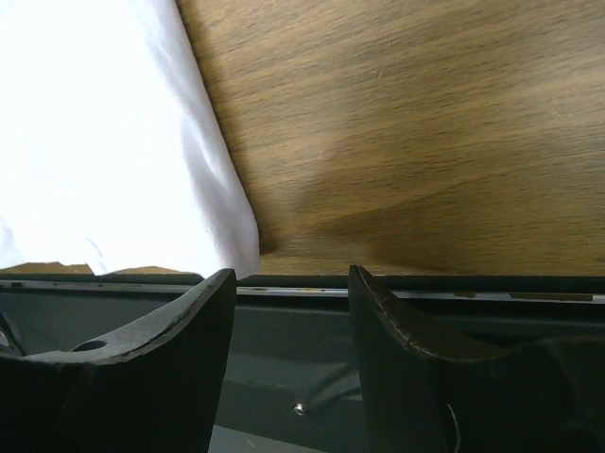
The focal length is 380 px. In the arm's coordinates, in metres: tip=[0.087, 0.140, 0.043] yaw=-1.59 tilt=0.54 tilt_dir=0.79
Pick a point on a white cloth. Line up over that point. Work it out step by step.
White cloth: at (118, 178)
Spot straight below the gripper: (316, 245)
Gap right in the image ≈ -0.103 m
Gap up in the image ≈ 0.021 m
Image right, in the arm's axes = (cos(yaw), sin(yaw)) = (cos(-1.59), sin(-1.59)) = (-0.019, -1.000)
Image up, in the arm's axes = (-sin(yaw), cos(yaw)) = (1.000, -0.019)
Move = gap right × image right + gap up × image up = -0.103 × (-0.019, -1.000) + 0.021 × (1.000, -0.019) = (0.023, 0.103) m
New position = tip + move = (0.087, 0.140) + (0.023, 0.103) = (0.110, 0.243) m
Distance to move = √(0.023² + 0.103²) = 0.106 m
Lined up before the move (within 0.02 m)? 0.106 ≥ 0.02, so no
